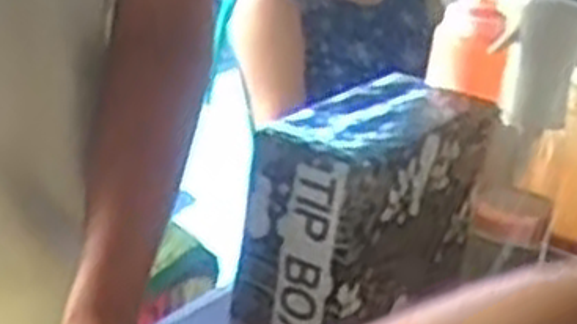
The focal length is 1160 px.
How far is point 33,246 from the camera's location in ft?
3.25

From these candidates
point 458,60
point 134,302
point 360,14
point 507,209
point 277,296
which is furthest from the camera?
point 360,14

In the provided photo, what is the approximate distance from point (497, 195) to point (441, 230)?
0.06 m

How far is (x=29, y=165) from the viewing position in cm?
97.1

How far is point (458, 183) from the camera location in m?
1.09

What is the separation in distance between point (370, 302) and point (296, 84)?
1.34 metres

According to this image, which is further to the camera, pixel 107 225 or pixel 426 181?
pixel 426 181

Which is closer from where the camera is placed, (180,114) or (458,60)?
(180,114)

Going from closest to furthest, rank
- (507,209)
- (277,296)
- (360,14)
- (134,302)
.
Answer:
(134,302)
(277,296)
(507,209)
(360,14)

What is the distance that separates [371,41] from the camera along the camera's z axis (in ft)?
8.45

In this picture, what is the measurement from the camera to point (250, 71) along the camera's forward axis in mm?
2250

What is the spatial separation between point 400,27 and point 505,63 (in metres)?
1.48

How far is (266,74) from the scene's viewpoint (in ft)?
7.40

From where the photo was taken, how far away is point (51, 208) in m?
0.99

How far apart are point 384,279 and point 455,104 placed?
19.1 cm

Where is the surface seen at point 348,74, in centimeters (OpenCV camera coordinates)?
(11.7, -17.1, 228.3)

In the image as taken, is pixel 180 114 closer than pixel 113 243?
No

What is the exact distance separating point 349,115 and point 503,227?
20.1 centimetres

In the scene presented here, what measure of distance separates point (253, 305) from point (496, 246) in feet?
0.90

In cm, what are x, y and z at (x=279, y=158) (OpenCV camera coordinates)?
(-0.8, -0.3, 95.7)

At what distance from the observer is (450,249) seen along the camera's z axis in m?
1.14

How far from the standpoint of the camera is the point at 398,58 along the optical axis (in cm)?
271.6

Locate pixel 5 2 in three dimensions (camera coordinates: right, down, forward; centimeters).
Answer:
(-22.7, -12.8, 91.5)
